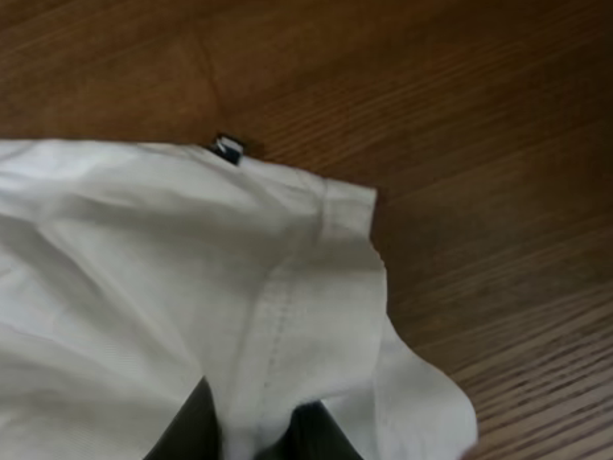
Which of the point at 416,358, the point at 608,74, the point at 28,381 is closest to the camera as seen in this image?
the point at 28,381

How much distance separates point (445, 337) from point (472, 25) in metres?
0.163

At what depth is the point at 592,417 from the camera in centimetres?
21.8

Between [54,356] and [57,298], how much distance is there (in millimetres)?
23

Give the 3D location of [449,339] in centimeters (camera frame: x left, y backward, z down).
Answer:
(-7.0, -21.8, 5.4)

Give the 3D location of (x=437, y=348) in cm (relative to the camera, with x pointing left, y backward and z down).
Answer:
(-6.4, -21.7, 5.8)

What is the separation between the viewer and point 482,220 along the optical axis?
22.6 cm

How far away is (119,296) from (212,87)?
12.3 cm

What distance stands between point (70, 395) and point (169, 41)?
0.598 ft

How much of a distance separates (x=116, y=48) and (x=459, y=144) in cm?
19.0

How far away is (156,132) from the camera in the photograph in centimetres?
22.1

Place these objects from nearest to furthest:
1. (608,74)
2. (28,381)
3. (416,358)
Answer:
(28,381) → (416,358) → (608,74)

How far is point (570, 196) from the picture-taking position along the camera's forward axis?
0.230 meters

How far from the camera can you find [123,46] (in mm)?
225

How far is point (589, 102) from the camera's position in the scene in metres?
0.236

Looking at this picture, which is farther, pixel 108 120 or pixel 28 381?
pixel 108 120

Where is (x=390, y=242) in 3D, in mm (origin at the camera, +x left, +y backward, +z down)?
(-42, -222, 6)

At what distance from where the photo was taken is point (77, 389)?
159 millimetres

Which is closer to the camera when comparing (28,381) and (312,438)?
(312,438)

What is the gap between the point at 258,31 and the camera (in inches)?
9.05

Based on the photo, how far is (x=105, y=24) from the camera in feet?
0.740

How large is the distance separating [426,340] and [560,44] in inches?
6.70

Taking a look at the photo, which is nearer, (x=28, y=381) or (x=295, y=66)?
(x=28, y=381)
